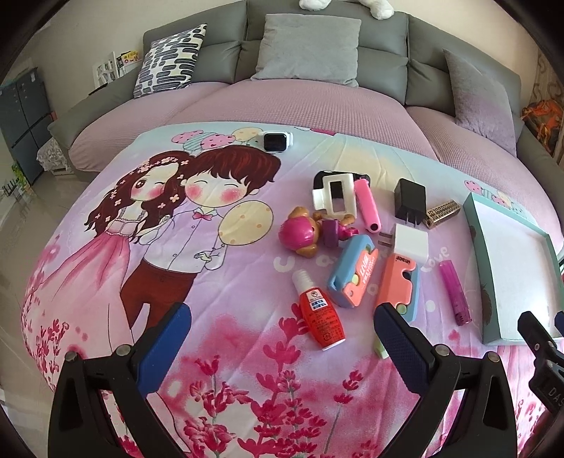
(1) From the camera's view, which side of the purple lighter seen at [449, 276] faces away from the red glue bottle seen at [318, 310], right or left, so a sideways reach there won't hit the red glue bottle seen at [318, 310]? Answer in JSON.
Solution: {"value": "right"}
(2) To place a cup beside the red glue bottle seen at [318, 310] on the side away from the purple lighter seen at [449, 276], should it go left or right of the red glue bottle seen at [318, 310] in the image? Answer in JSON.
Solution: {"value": "left"}
